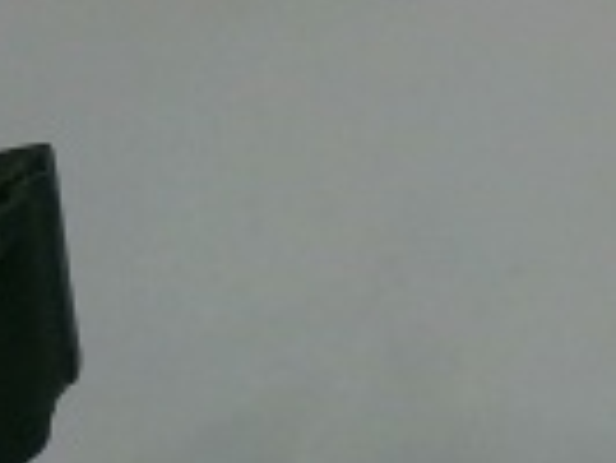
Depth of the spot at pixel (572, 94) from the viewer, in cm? Looks like 24.5 cm.
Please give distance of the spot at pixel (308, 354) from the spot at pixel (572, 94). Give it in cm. Best guess: 9.8 cm.
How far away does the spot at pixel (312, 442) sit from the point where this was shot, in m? 0.187 m from the camera.
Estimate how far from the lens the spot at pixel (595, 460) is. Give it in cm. About 17.7 cm from the camera.
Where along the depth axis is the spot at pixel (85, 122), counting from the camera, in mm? Depth: 255 mm.
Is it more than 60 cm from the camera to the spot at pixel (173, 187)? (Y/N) N
